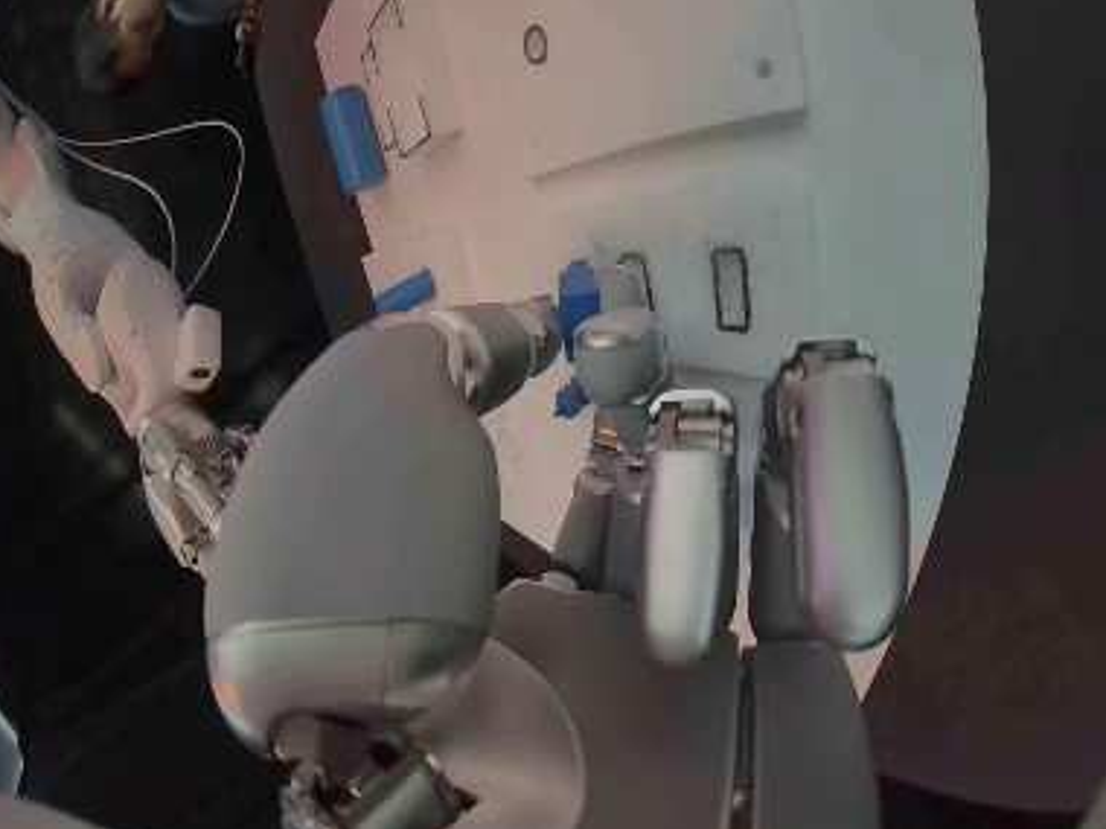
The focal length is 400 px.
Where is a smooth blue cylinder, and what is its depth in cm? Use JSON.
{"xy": [347, 117], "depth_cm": 22.7}
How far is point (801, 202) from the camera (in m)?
0.09
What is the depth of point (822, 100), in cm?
8.1
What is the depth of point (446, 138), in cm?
19.2
